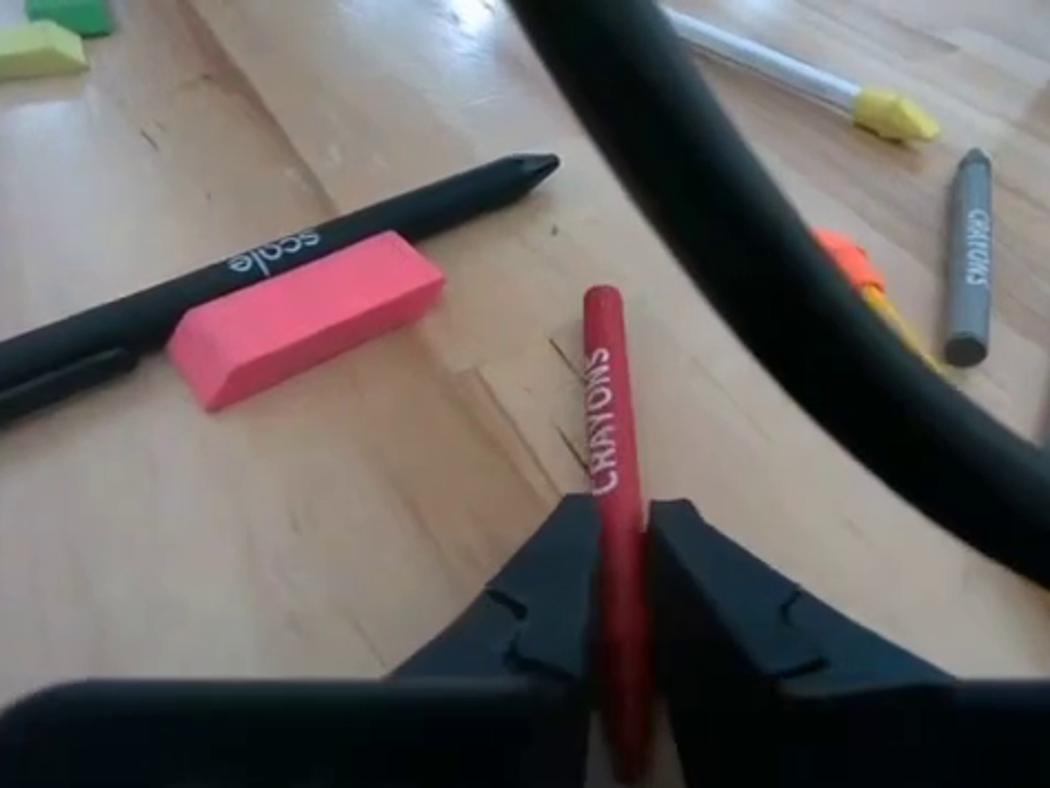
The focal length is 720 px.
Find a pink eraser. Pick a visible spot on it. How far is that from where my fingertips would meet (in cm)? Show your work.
Where the fingertips would meet: at (632, 528), depth ≈ 10.9 cm
Pink eraser: at (305, 316), depth ≈ 11.9 cm
Forward = object depth - fingertip depth = 11.9 - 10.9 = 1.0 cm
Right of the fingertips ≈ -5.3 cm
Down from the fingertips ≈ -3.3 cm
Total distance = √(forward² + right² + down²) = √(1.0² + (-5.3)² + (-3.3)²) = 6.3 cm
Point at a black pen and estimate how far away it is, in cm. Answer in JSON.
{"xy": [214, 285], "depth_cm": 12.2}
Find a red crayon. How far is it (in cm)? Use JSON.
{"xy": [604, 447], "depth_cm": 11.0}
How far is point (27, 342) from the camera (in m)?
0.109
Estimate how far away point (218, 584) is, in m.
0.095
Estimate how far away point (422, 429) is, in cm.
11.5
